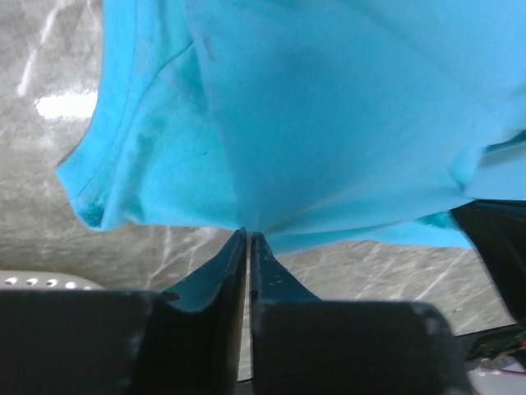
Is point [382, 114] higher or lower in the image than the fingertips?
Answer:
Higher.
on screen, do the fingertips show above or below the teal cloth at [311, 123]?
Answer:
Below.
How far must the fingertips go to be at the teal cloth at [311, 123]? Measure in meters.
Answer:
Roughly 0.07 m.
